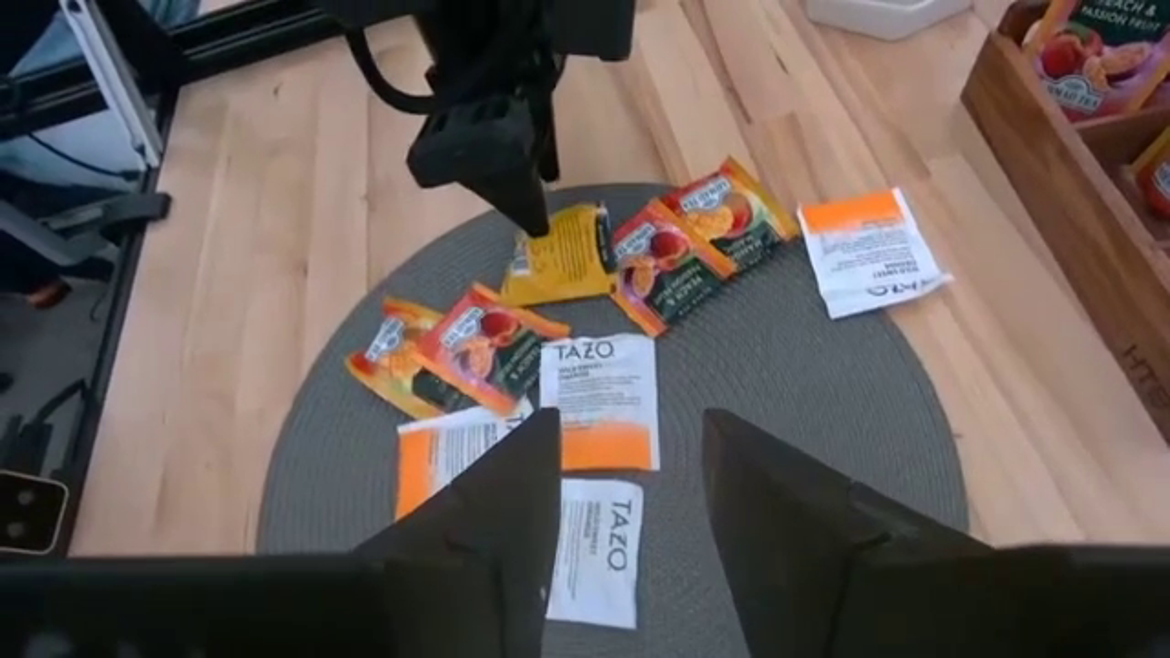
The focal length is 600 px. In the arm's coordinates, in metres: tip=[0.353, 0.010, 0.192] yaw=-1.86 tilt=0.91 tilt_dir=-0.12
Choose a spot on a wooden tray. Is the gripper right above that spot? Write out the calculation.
Wooden tray: at (1063, 158)
Going straight down, the gripper lands at: (691, 582)
Offset right in the picture: about 0.207 m
Offset up in the picture: about 0.190 m
Picture right, in the arm's axes = (cos(yaw), sin(yaw)) = (cos(-1.86), sin(-1.86)) = (-0.285, -0.958)
Picture up, in the arm's axes = (-sin(yaw), cos(yaw)) = (0.958, -0.285)
Move = offset right * picture right + offset up * picture up = 0.207 * (-0.285, -0.958) + 0.190 * (0.958, -0.285) = (0.123, -0.252) m
New position = tip + move = (0.353, 0.010) + (0.123, -0.252) = (0.476, -0.242) m
Length of the move = sqrt(0.123^2 + (-0.252)^2) = 0.280 m
Lined up (within 0.02 m)? 0.280 >= 0.02, so no
